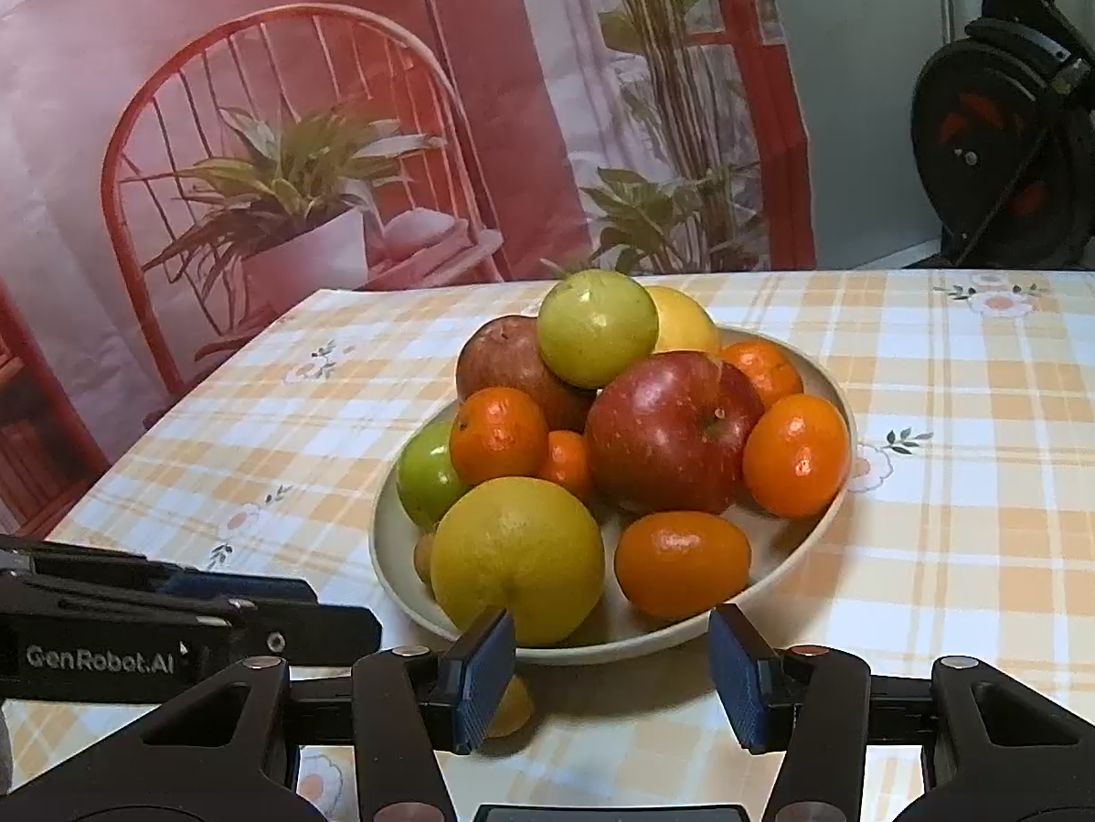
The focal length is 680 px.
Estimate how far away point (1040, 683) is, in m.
0.165
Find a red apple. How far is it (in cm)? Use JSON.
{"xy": [670, 425], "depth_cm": 22.3}
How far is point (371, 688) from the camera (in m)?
0.084
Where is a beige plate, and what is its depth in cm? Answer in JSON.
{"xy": [609, 623], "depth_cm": 22.6}
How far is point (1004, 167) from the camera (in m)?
1.014
